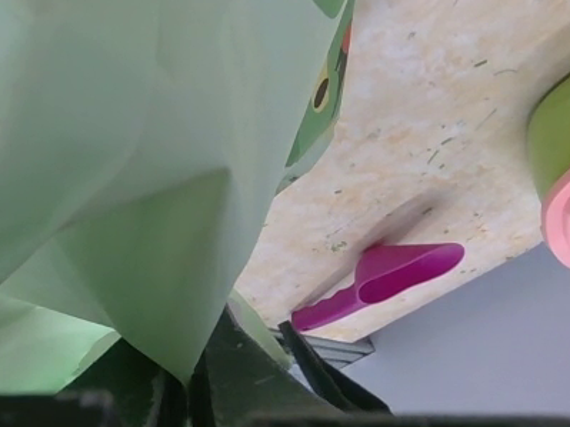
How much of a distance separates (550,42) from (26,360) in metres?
0.44

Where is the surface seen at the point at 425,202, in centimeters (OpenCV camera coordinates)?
(12.7, -1.1, 60.2)

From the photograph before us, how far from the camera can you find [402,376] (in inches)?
38.23

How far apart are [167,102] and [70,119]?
0.51 inches

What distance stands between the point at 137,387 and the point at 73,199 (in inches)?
1.04

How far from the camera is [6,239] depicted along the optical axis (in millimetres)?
81

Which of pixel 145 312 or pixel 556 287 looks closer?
pixel 145 312

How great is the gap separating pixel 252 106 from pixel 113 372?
42mm

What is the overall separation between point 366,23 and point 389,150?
0.489ft

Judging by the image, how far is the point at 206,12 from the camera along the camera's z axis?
0.271ft

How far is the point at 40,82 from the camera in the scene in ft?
0.26

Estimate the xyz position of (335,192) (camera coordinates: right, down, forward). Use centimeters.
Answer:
(3.9, -1.8, 52.5)

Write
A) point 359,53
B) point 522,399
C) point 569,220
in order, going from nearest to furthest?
point 359,53, point 569,220, point 522,399

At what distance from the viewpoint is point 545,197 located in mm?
495

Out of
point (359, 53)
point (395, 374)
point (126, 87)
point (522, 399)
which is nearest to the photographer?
point (126, 87)

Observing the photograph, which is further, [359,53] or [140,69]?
[359,53]

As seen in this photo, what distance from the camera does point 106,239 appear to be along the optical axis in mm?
84

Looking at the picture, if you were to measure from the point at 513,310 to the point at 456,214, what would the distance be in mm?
315

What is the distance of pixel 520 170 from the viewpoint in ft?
2.03

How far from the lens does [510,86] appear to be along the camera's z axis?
0.48 metres

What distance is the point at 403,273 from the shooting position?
63.1 cm

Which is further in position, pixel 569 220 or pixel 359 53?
pixel 569 220

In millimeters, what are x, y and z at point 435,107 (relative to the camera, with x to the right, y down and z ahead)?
(107, -77, 472)
